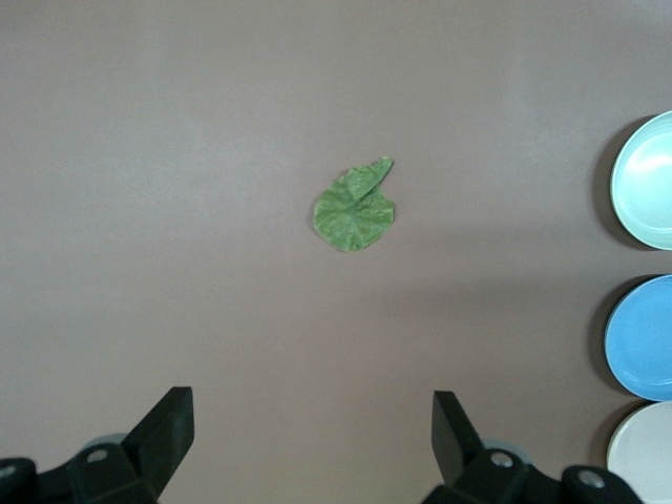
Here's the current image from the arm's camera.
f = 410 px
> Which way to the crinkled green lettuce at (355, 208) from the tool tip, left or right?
right
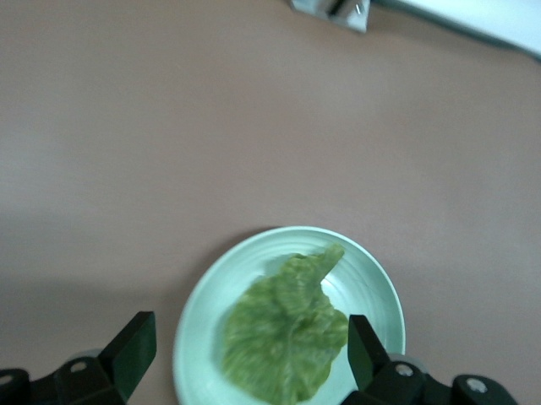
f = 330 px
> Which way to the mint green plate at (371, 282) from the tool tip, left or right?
right
